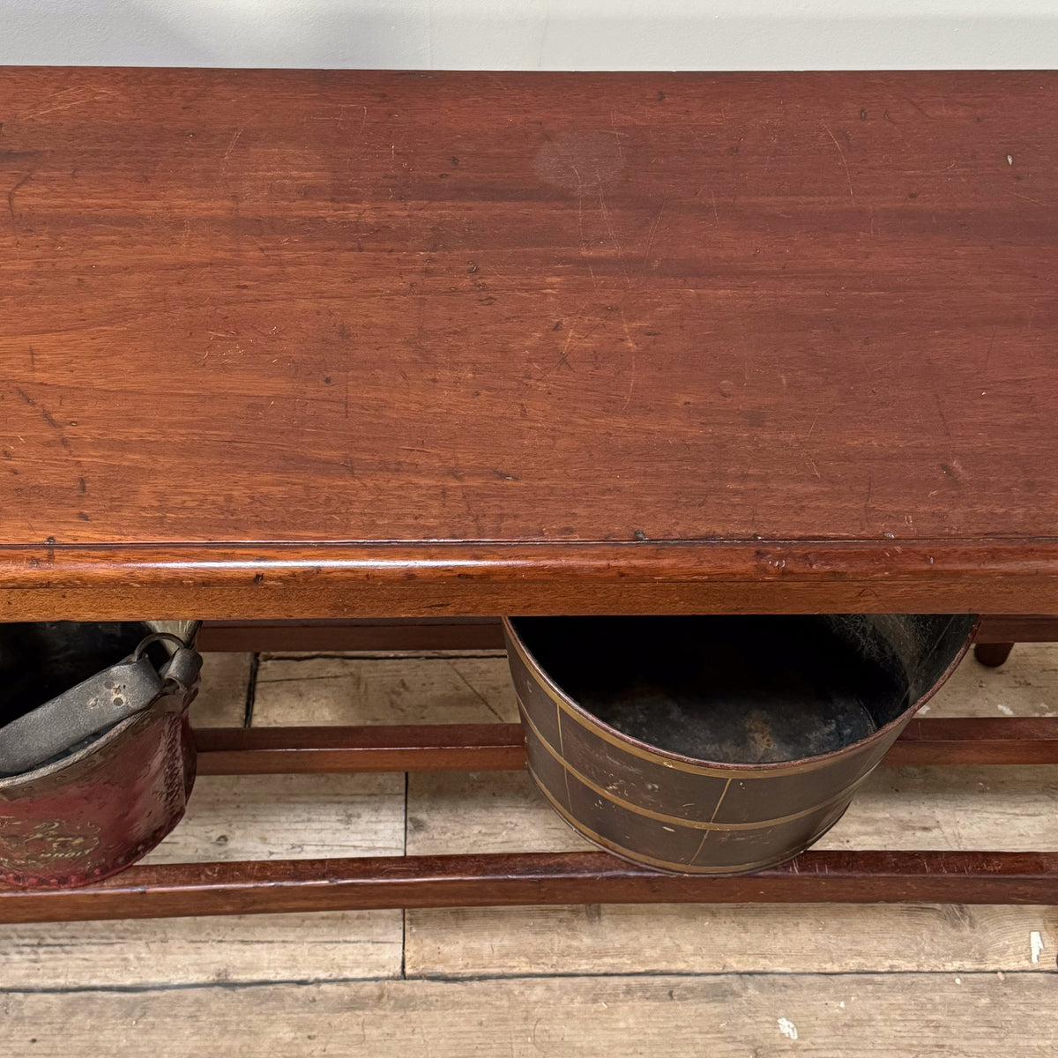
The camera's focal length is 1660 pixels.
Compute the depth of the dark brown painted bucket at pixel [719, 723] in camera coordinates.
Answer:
Roughly 119.8 cm.
